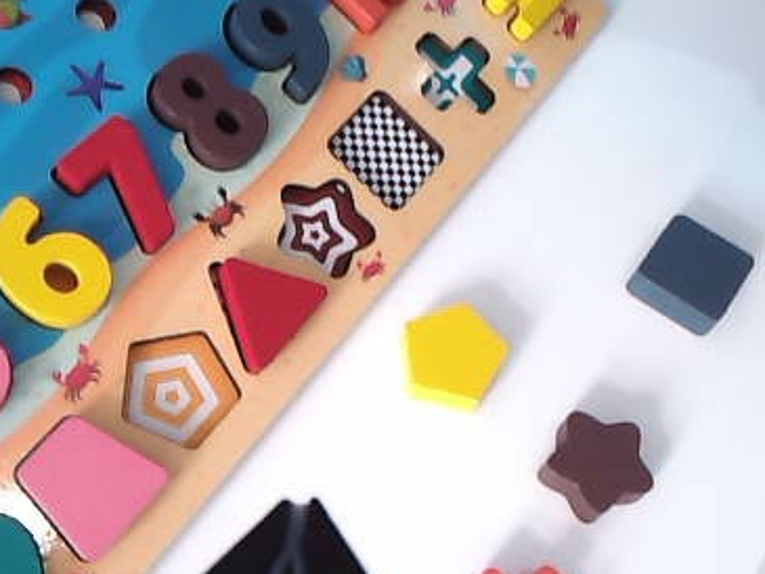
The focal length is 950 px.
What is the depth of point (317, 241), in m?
0.320
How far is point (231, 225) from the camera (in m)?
0.309
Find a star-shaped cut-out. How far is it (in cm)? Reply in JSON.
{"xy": [594, 468], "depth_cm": 30.6}
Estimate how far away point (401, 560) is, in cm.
29.6
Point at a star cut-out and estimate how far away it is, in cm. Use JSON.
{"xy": [323, 227], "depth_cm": 32.2}
